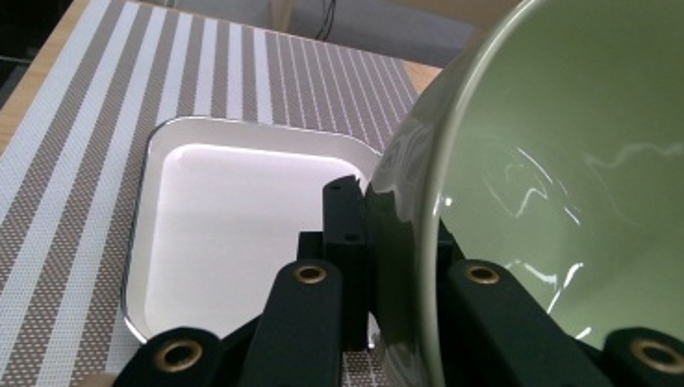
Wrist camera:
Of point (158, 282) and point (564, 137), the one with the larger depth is point (158, 282).
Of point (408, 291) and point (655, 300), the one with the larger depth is point (655, 300).
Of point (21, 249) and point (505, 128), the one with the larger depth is point (21, 249).
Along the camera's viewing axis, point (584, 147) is 162 millimetres out.
